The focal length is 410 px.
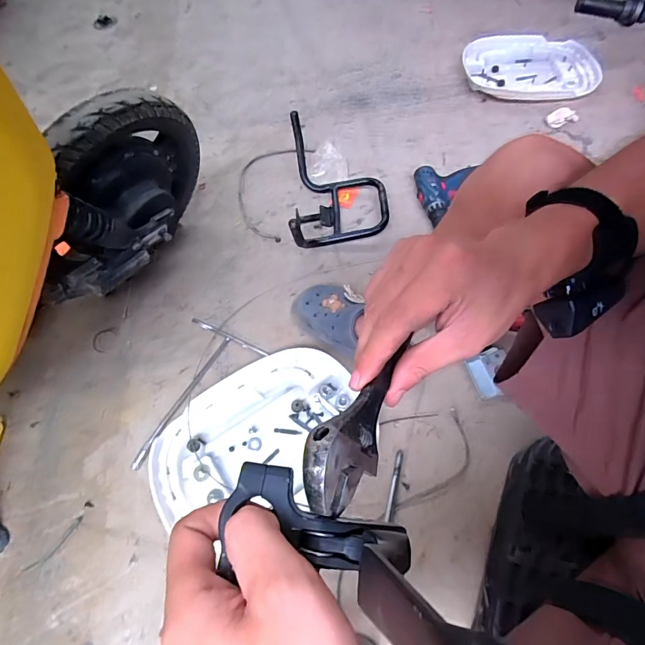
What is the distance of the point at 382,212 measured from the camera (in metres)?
0.881

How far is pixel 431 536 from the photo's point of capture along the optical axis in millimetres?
619

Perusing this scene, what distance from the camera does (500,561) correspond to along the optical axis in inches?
21.00

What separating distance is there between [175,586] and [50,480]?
0.663m

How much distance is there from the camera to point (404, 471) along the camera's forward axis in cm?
66.1

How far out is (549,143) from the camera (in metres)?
0.360

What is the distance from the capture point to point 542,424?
1.317 feet

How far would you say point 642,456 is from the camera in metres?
0.339

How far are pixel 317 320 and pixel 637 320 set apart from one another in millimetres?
494

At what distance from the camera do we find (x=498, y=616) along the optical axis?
19.04 inches

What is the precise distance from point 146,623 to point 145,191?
26.11 inches

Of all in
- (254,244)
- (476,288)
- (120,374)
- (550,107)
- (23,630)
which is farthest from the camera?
(550,107)

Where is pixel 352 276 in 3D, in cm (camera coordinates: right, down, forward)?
(6.3, -9.6, 84.3)

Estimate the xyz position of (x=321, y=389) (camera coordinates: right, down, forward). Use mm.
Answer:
(-2, 118, 716)

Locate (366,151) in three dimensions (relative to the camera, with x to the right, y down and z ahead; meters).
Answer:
(0.112, -0.434, 1.027)

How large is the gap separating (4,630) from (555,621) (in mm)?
716

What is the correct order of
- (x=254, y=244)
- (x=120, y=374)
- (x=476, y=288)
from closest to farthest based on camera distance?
(x=476, y=288)
(x=120, y=374)
(x=254, y=244)

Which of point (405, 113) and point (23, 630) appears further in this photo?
point (405, 113)

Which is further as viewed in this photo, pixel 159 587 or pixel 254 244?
pixel 254 244

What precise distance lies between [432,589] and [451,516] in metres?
0.107

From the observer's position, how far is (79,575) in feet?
1.994

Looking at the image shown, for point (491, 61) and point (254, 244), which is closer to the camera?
point (254, 244)

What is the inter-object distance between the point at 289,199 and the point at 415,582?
0.808m
